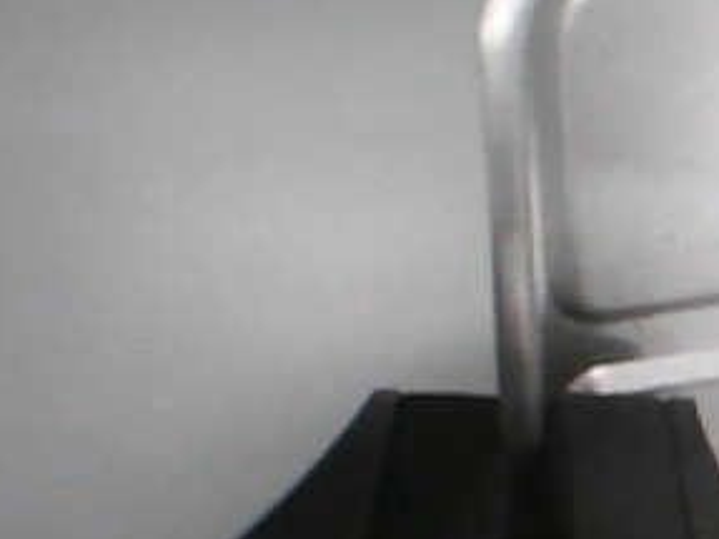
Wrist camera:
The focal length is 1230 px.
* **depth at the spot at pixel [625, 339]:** 141 millimetres
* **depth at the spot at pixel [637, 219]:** 138 millimetres
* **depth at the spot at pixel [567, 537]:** 90 millimetres
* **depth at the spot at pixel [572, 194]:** 136 millimetres
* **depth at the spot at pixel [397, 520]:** 95 millimetres
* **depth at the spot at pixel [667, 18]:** 132 millimetres
